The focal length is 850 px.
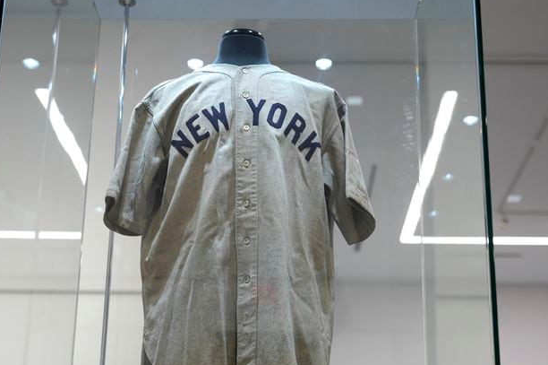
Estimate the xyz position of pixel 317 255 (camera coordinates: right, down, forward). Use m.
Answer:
(0.11, 0.18, 2.11)

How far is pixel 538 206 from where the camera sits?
5.25 metres

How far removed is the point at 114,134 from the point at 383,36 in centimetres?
88

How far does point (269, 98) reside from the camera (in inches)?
85.9

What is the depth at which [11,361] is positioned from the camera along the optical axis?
2.14 metres

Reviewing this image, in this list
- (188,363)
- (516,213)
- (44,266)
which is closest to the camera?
(188,363)

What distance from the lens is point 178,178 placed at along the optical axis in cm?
212

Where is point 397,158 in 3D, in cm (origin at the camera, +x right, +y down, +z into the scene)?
(36, -7, 250)

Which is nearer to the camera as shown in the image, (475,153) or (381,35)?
(475,153)

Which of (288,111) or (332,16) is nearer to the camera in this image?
(288,111)

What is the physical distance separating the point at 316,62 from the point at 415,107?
33 cm

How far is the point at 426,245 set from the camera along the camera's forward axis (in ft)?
7.92

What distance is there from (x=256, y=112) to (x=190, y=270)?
44 centimetres

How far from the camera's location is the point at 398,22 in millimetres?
2603

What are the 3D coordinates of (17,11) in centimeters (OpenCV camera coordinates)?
(-70, -47, 230)

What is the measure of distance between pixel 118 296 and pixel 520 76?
2744mm

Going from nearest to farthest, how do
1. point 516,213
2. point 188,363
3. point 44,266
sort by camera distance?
point 188,363 → point 44,266 → point 516,213

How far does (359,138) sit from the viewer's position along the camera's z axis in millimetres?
2495

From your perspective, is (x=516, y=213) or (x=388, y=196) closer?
(x=388, y=196)

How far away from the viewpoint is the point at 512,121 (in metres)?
4.73

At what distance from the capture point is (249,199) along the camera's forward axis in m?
2.05

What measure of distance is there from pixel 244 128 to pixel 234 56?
0.84 ft

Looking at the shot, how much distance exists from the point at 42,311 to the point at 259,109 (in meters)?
0.83
